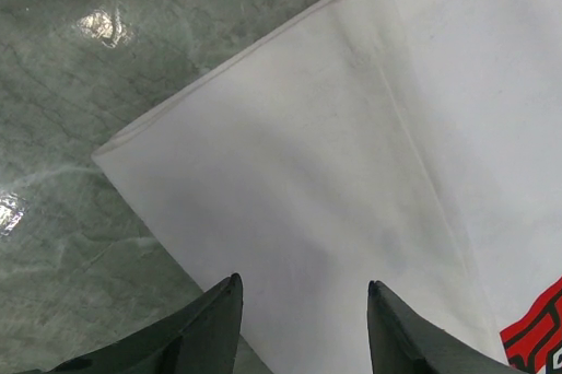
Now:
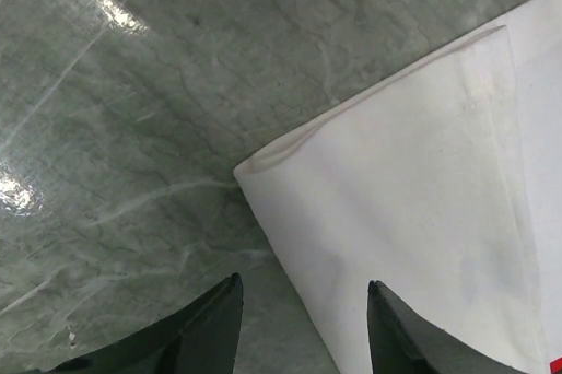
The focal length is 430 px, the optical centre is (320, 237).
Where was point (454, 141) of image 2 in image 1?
[352, 103]
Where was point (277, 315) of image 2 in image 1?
[180, 305]
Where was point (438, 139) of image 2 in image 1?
[334, 102]
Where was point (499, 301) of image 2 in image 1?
[434, 270]
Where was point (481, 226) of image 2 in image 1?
[400, 193]
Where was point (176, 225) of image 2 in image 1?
[43, 218]
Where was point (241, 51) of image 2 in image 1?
[82, 22]
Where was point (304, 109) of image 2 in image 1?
[170, 82]
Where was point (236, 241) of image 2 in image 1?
[117, 229]
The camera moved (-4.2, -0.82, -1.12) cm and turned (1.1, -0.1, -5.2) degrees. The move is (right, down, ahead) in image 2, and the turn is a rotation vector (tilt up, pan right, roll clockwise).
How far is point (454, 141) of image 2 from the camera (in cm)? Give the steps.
Same point in image 1: (352, 103)
Lens distortion: small
Corrected for the turn = (352, 103) rotated by (-1.1, 0.1, 5.2) degrees = (364, 115)
Shift in x = 364 - 454 = -90 px
Pixels from centre = 364 - 320 = 44 px
Depth = (focal length × move right - pixels from centre × move ahead) / shift = (430 × (-4.2) - 44 × (-1.12)) / (-90) = (-1806 - (-49.28)) / (-90) = -1756.72 / (-90) = 19.5 cm
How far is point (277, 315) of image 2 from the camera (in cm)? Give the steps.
Same point in image 1: (180, 305)
Lens distortion: small
Corrected for the turn = (180, 305) rotated by (-1.1, 0.1, 5.2) degrees = (174, 300)
Shift in x = 174 - 277 = -103 px
Pixels from centre = 174 - 320 = -146 px
Depth = (focal length × move right - pixels from centre × move ahead) / shift = (430 × (-4.2) - (-146) × (-1.12)) / (-103) = (-1806 - 163.52) / (-103) = -1969.52 / (-103) = 19.1 cm
